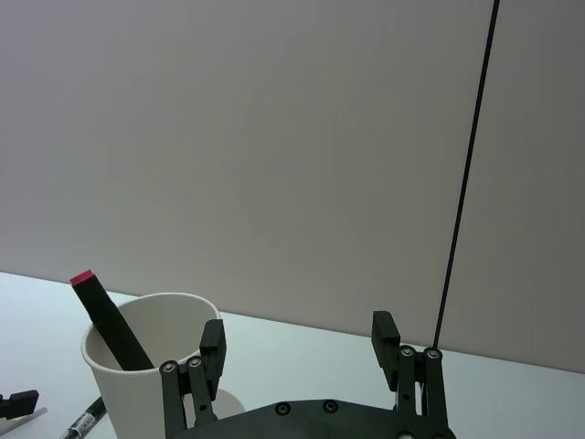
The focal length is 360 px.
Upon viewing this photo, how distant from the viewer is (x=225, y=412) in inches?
12.45

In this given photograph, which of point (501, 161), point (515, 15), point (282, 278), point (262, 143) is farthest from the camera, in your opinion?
point (282, 278)

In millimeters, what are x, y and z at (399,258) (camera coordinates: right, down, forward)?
(113, 40, 373)

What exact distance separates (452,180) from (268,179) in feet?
0.590

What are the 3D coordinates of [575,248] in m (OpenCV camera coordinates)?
(0.259, 0.026, 0.324)

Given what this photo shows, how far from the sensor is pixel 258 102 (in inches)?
13.93

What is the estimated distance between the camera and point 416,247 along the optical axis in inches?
14.35

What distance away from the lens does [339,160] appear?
0.353 meters

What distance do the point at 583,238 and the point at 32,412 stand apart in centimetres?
50.1

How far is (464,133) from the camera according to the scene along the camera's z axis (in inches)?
12.40

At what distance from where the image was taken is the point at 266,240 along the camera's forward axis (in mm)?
407

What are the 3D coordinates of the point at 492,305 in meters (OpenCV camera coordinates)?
(0.206, 0.087, 0.365)

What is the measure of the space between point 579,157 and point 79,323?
546 millimetres

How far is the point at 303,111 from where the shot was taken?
34.5 cm

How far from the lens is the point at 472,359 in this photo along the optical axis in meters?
0.378

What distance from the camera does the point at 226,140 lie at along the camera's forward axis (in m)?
0.377

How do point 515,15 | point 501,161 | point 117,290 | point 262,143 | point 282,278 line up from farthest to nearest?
point 117,290 > point 282,278 > point 262,143 > point 501,161 > point 515,15

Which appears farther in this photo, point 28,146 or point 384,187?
point 28,146

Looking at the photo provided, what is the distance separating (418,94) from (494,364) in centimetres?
28.6

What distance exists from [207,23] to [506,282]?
0.383m

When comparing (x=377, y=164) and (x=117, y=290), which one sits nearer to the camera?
(x=377, y=164)

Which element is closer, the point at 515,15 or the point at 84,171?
the point at 515,15

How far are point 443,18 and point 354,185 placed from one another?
0.520ft
